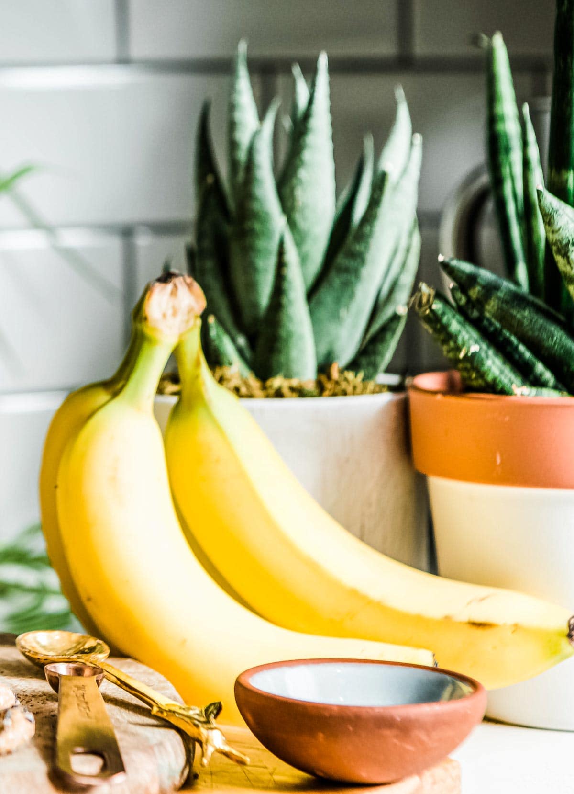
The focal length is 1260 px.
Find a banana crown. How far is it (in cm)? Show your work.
Location: (172, 304)
Edge pixels: (148, 328), (196, 281)
Size in pixels = sqrt((196 - 148)**2 + (328 - 281)**2) = 67 px
Physical size ~ 2.7 cm
Distance from the camera = focal length * physical size / size in pixels = 1260 * 2.7 / 67 = 50.8 cm
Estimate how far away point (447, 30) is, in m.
0.718
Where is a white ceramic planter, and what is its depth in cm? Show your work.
Location: (350, 464)
Edge pixels: (158, 397), (426, 526)
Size in pixels = sqrt((426 - 158)**2 + (526 - 397)**2) = 297 px
Physical size ~ 13.3 cm
Distance from the camera = focal length * physical size / size in pixels = 1260 * 13.3 / 297 = 56.4 cm
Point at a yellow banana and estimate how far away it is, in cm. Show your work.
Location: (155, 544)
Edge pixels: (104, 404), (238, 719)
Size in pixels = sqrt((238 - 104)**2 + (719 - 404)**2) = 342 px
Physical size ~ 13.2 cm
Distance from the camera = focal length * physical size / size in pixels = 1260 * 13.2 / 342 = 48.6 cm
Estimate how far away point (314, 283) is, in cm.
59.2
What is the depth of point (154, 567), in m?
0.482
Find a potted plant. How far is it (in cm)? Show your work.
Location: (314, 301)
Edge pixels: (243, 47), (378, 547)
Size in pixels = sqrt((378 - 243)**2 + (547 - 47)**2) = 518 px
Physical size ~ 23.8 cm
Distance from the camera = focal length * physical size / size in pixels = 1260 * 23.8 / 518 = 57.9 cm
